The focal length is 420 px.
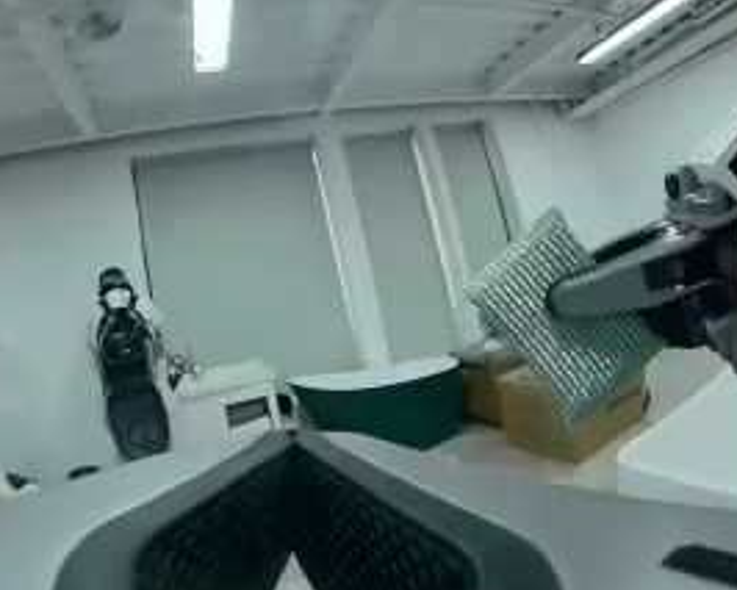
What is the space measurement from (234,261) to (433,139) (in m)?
2.175

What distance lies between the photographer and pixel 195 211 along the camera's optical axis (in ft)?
10.288

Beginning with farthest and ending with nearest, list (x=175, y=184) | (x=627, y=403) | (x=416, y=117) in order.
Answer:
(x=416, y=117), (x=175, y=184), (x=627, y=403)

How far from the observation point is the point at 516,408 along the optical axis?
8.860 feet

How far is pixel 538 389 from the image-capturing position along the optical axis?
2.503 m

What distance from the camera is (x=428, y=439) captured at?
3030 mm

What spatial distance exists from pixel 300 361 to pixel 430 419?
112.1 centimetres

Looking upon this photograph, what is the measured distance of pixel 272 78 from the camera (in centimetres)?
292.2

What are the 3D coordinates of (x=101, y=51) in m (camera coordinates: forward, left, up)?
(1.912, 1.580, 1.453)

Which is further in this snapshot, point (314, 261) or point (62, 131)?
point (314, 261)

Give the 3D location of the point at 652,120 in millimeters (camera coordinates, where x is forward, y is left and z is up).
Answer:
(4122, -3236, 1790)

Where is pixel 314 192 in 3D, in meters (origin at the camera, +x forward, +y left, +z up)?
(3.535, 0.456, 0.885)

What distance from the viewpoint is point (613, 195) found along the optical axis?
15.854 ft

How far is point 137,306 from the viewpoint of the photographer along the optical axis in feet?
7.443

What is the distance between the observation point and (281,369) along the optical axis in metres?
3.362

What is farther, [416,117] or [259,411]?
[416,117]

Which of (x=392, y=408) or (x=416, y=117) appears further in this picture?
(x=416, y=117)

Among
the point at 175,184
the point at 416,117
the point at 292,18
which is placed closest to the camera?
the point at 292,18

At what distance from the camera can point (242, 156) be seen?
3.299m

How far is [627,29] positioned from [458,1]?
4.761 ft

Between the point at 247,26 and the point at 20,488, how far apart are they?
10.578ft

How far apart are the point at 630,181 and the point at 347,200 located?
11.491 feet

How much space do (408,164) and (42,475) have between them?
4.009 metres
